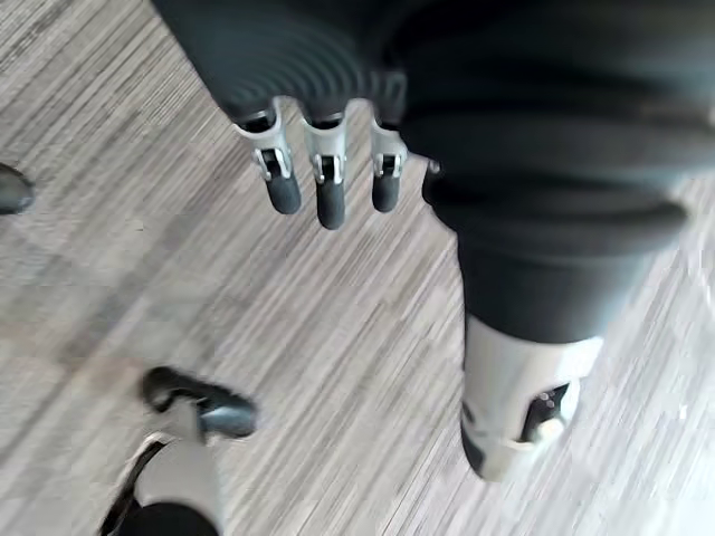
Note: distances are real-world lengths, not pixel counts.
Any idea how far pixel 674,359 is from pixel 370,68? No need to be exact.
64 inches

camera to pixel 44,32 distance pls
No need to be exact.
18 inches

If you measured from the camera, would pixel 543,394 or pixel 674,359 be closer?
pixel 543,394

